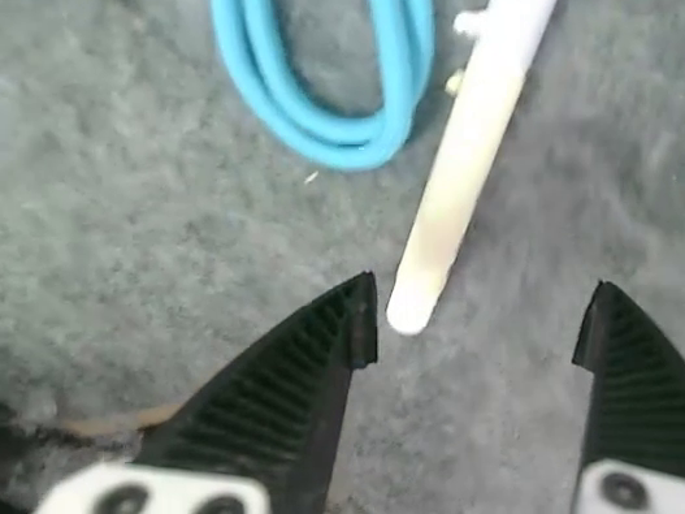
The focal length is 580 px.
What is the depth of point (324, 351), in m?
0.106
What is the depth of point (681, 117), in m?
0.131
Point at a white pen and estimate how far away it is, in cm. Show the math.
Position in the image: (481, 111)
Endpoints: (457, 95), (512, 116)
Apparent size = √((512 - 457)² + (116 - 95)²) = 59 px
Real size ≈ 1.3 cm
Distance = focal length × real size / apparent size = 580 × 1.3 / 59 = 12.8 cm
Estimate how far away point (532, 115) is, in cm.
13.2
